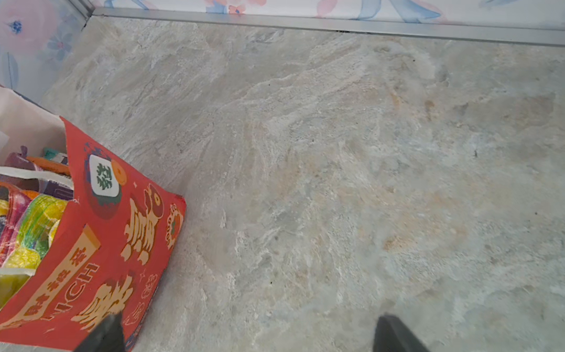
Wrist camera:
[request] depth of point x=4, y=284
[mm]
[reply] about 279 millimeters
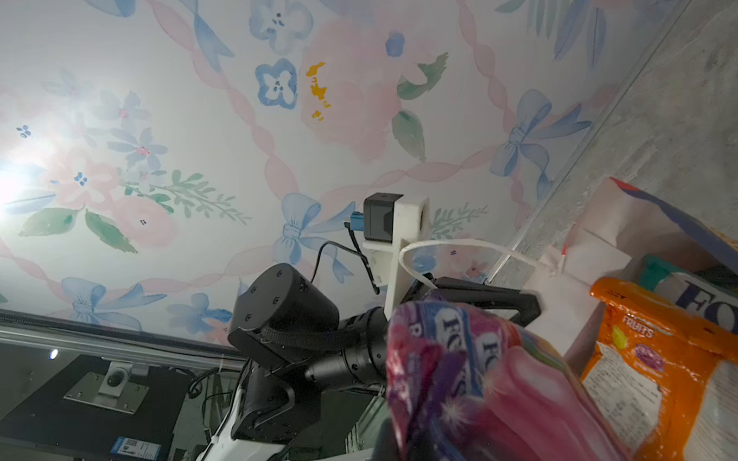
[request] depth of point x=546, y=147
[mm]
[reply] about 617 millimeters
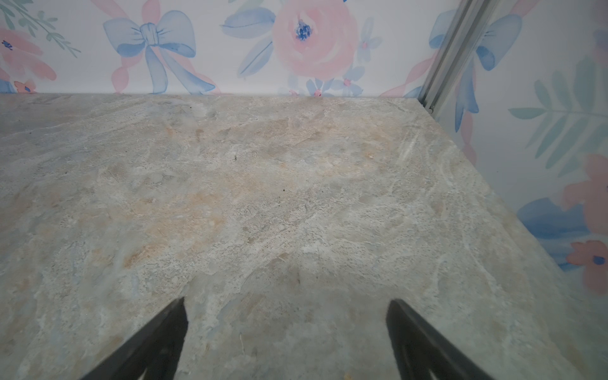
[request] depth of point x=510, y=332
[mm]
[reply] about 159 millimeters
